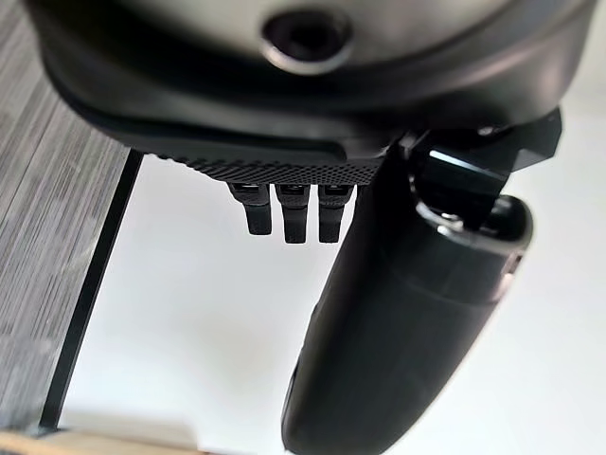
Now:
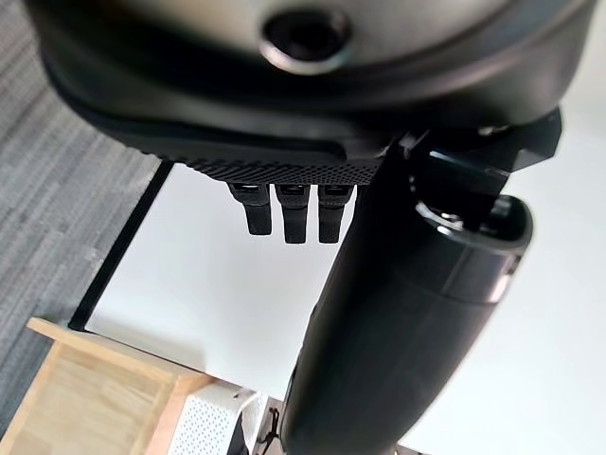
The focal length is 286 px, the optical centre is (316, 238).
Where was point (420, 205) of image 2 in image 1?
on the gripper
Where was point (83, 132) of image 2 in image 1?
[5, 222]
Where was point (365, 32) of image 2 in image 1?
on the gripper
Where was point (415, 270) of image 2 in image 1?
on the gripper
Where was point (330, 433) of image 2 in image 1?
on the gripper
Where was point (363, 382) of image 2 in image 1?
on the gripper
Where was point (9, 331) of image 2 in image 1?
out of view
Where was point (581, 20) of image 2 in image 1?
on the gripper
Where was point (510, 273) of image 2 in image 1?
on the gripper
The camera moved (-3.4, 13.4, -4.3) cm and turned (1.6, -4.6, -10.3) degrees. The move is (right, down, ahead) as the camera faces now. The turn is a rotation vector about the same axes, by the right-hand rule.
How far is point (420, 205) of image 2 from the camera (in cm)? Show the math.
In image 1: it moves with the camera, so can't triangulate
Depth ≈ 5.3 cm
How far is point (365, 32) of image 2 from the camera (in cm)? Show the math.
In image 1: it moves with the camera, so can't triangulate
Depth ≈ 4.3 cm
